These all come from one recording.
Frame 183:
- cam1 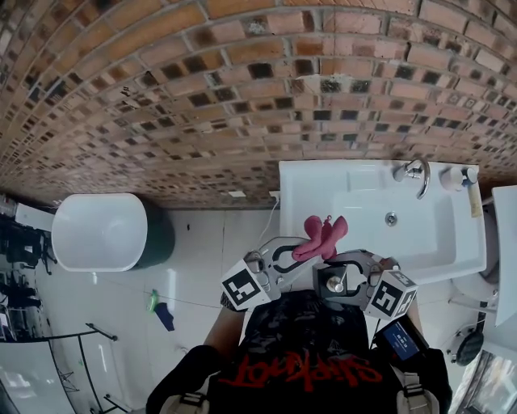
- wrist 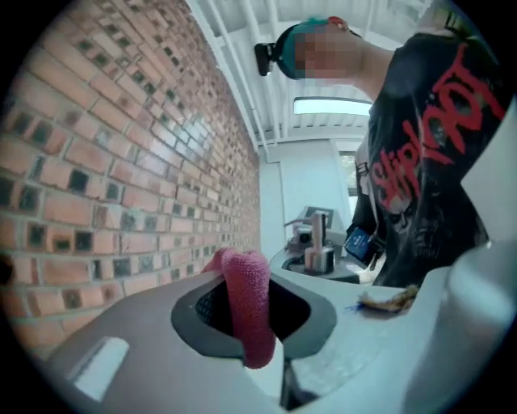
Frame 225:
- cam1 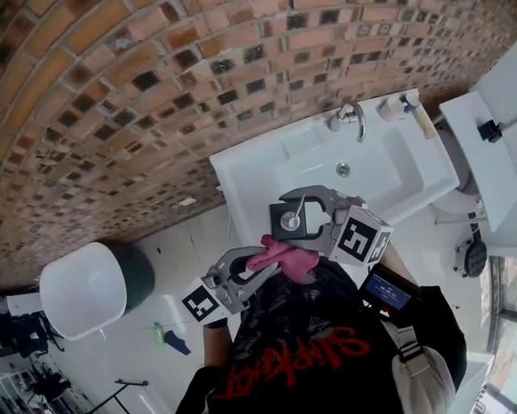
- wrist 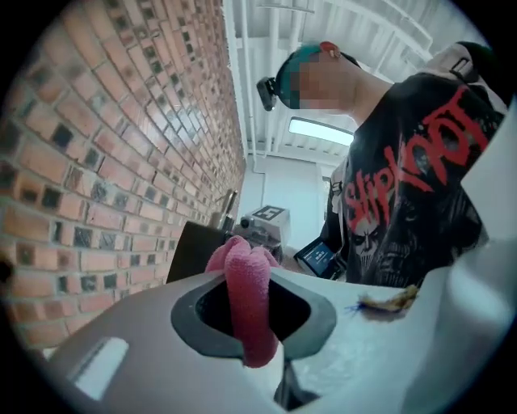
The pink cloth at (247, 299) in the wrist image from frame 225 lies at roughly 6.9 cm from the camera.
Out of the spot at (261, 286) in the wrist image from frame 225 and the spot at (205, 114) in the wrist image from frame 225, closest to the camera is the spot at (261, 286) in the wrist image from frame 225.
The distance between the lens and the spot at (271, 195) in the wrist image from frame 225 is 190.4 cm.
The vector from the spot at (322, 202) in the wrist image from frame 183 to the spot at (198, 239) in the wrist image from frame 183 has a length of 169.4 cm.
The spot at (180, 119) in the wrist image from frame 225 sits 41.0 cm from the camera.
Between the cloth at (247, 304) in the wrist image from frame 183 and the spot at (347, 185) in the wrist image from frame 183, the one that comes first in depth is the cloth at (247, 304) in the wrist image from frame 183.
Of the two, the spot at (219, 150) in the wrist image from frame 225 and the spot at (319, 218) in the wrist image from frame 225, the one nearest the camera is the spot at (219, 150) in the wrist image from frame 225.
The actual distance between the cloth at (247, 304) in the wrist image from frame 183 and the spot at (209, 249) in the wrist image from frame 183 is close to 60.9 cm.
